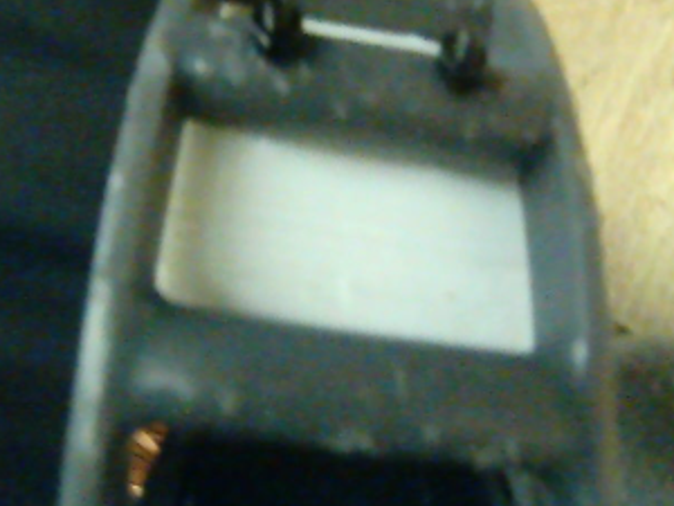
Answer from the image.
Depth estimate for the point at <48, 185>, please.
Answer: roughly 66.5 centimetres
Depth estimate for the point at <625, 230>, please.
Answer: roughly 11.8 centimetres
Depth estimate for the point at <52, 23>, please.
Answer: roughly 63.1 centimetres
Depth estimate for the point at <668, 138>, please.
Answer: roughly 11.4 centimetres
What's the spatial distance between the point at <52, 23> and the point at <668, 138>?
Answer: roughly 67.1 centimetres
